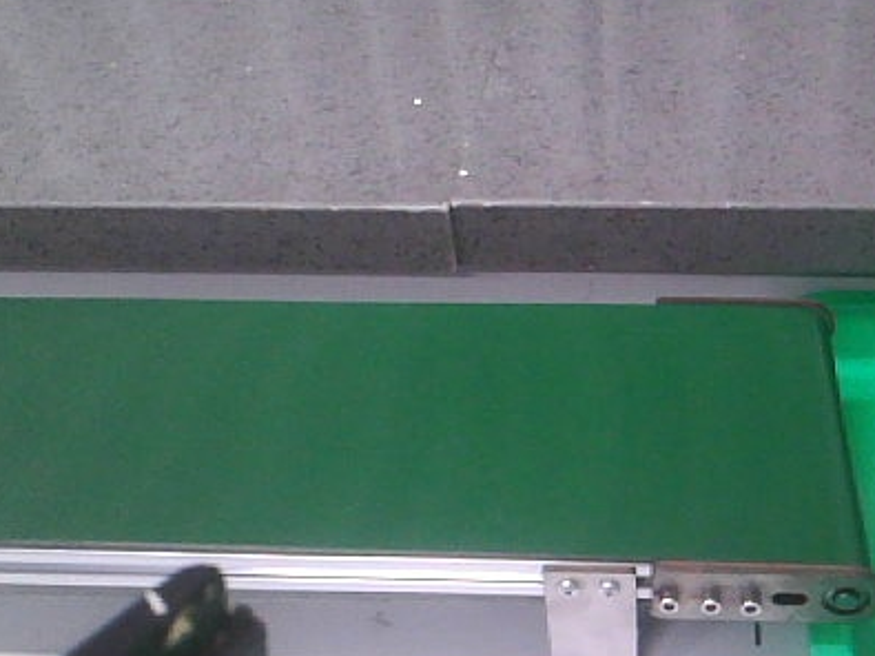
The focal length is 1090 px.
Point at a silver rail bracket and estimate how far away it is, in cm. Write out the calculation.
Pixel: (592, 599)
Endpoints: (548, 623), (636, 623)
Span in pixels = 636 − 548 = 88 px
True span ≈ 3.3 cm
Distance from the camera = focal length × true span / span in pixels = 1090 × 3.3 / 88 = 40.9 cm
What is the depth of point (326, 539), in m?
0.401
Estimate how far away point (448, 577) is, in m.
0.394
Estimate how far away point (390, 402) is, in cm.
45.6
